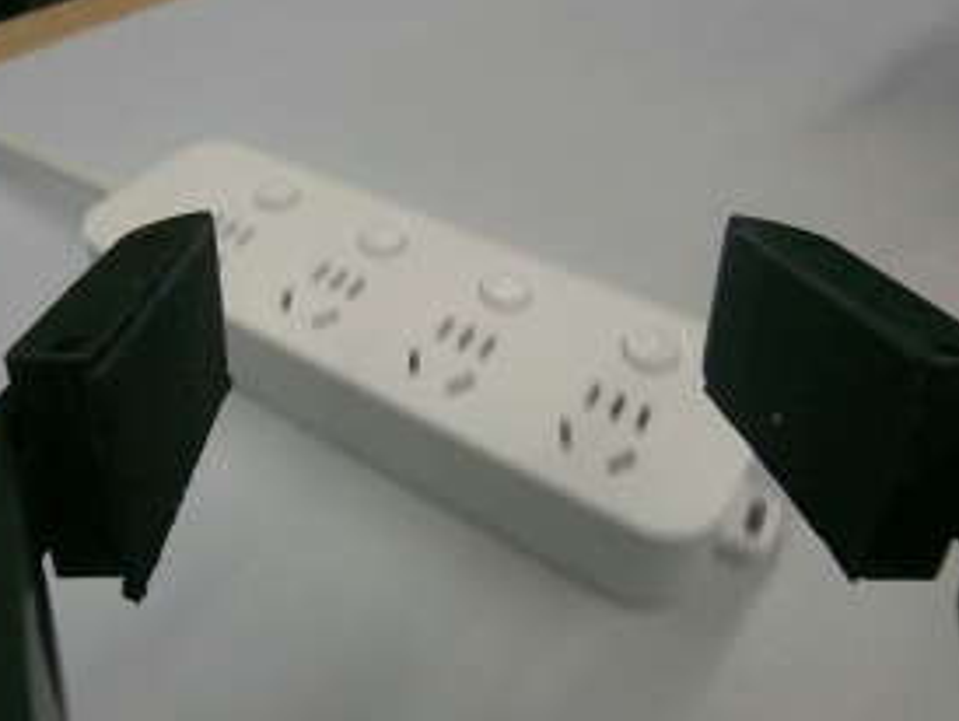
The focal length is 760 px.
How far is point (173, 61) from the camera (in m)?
0.385
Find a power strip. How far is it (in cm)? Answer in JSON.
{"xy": [491, 376], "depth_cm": 19.2}
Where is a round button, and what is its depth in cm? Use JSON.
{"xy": [652, 344], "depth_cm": 19.8}
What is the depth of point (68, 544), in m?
0.078
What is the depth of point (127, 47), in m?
0.396
